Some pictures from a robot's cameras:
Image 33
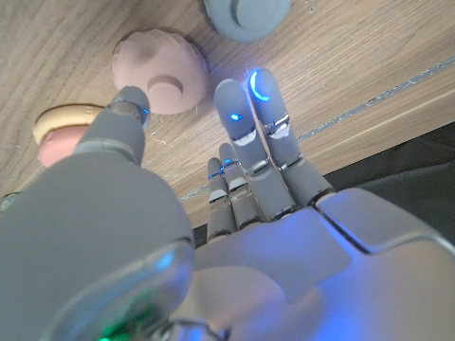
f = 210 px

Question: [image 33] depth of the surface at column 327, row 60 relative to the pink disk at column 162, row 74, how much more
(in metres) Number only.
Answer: 0.043

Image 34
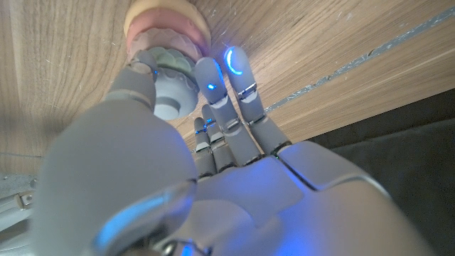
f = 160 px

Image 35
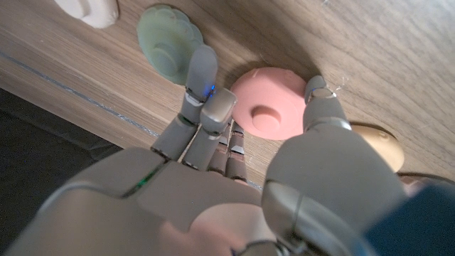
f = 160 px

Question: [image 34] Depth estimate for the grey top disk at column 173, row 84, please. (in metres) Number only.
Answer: 0.132

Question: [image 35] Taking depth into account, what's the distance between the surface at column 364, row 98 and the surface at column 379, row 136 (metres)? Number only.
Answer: 0.040

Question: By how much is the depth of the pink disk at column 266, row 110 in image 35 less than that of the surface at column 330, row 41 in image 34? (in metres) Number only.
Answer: 0.084

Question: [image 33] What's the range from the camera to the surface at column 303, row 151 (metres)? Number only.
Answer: 0.398

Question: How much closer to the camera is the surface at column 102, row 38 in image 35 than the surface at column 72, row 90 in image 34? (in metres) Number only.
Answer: 0.071

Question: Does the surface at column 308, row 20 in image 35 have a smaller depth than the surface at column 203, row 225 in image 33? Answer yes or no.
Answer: Yes

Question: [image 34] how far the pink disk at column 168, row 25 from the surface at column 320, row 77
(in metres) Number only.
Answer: 0.251

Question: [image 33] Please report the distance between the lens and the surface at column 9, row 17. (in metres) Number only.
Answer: 0.142

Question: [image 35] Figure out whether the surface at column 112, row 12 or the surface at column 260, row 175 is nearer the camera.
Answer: surface at column 112, row 12

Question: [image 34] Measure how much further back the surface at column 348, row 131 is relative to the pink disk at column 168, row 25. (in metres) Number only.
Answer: 0.312

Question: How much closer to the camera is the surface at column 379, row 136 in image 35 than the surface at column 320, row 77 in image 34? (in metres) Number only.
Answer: 0.131

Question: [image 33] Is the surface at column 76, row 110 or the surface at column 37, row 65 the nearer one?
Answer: surface at column 37, row 65

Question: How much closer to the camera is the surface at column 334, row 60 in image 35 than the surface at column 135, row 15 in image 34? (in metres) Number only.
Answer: 0.033

